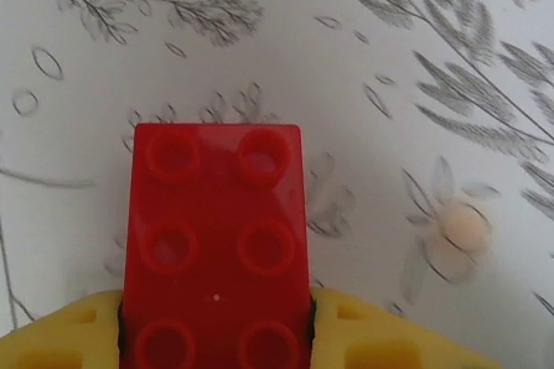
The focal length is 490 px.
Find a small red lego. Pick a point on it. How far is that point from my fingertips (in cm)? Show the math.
Where the fingertips would meet: pixel (211, 318), depth ~ 9.3 cm
Small red lego: pixel (217, 305), depth ~ 7.8 cm
Forward = object depth - fingertip depth = 7.8 - 9.3 = -1.5 cm
Right of the fingertips ~ 0.1 cm
Down from the fingertips ~ -0.8 cm
Straight-line distance = sqrt(forward**2 + right**2 + down**2) = sqrt((-1.5)**2 + 0.1**2 + (-0.8)**2) = 1.7 cm
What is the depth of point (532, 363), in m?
0.094
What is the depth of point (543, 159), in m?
0.108
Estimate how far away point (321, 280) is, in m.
0.100
